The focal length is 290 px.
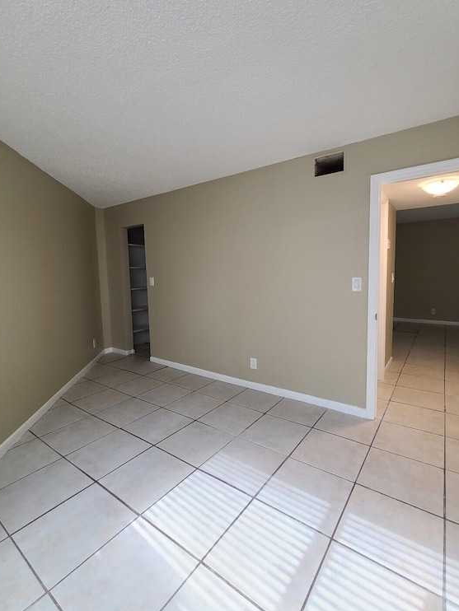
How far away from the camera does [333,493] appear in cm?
168

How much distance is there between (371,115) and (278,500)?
8.25 ft

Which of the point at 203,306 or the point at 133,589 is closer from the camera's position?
the point at 133,589

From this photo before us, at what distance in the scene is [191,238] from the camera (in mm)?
3478

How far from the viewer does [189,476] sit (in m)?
1.87

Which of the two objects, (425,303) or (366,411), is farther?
(425,303)

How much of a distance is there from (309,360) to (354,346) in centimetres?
45

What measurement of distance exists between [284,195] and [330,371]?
5.61 feet

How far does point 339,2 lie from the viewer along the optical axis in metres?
1.09

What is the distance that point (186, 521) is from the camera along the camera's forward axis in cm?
155

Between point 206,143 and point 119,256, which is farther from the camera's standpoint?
point 119,256

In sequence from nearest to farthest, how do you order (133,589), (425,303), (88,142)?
(133,589), (88,142), (425,303)

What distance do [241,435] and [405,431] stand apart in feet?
4.29

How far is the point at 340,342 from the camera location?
2.56 m

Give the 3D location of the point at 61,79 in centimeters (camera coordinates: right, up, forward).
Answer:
(-90, 121, 154)

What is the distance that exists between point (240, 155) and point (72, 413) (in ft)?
9.33

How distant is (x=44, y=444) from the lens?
230cm

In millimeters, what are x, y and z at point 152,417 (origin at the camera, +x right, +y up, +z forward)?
(-684, -999, 2646)

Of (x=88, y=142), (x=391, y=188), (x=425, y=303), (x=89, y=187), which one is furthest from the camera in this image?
(x=425, y=303)

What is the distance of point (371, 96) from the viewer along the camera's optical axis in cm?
169

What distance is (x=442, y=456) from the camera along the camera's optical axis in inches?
77.3

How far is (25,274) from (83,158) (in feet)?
3.79

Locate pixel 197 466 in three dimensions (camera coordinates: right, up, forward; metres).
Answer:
(-0.21, -1.07, 1.96)
